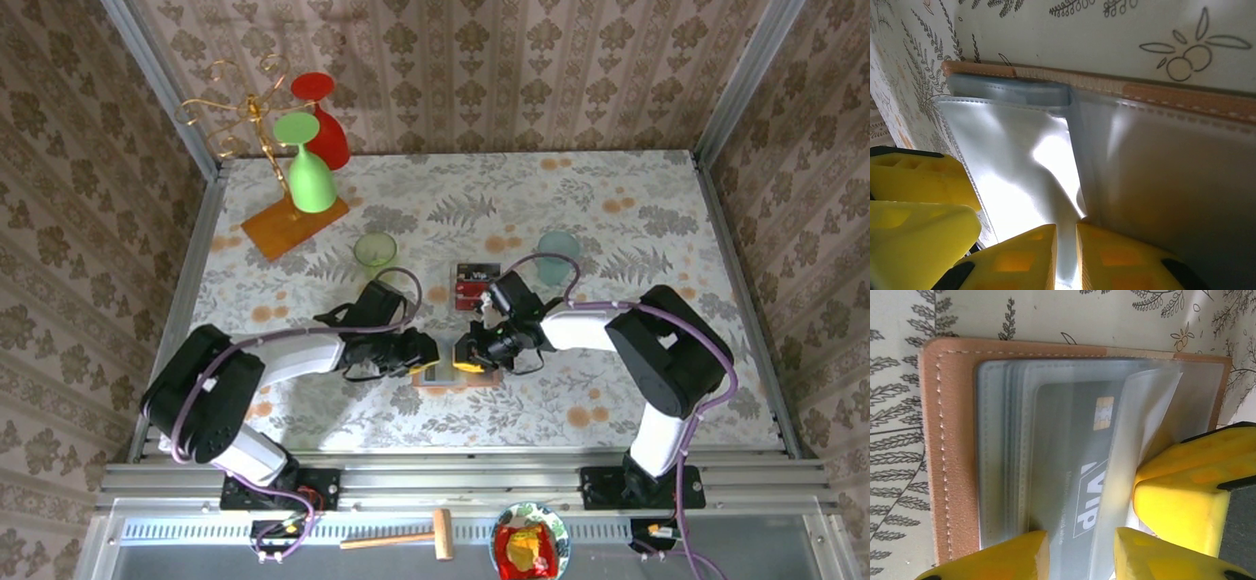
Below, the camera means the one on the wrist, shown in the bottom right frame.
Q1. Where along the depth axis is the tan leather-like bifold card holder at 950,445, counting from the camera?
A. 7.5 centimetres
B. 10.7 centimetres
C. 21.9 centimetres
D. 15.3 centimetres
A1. A. 7.5 centimetres

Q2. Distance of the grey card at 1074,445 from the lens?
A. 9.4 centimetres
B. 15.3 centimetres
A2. A. 9.4 centimetres

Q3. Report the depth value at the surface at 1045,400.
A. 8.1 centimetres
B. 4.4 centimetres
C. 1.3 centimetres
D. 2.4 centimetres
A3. A. 8.1 centimetres

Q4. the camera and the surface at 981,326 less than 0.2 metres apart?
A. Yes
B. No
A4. A. Yes

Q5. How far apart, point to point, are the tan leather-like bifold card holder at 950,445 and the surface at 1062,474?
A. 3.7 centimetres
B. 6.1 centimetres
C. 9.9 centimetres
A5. A. 3.7 centimetres

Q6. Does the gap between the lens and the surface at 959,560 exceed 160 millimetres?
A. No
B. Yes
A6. A. No

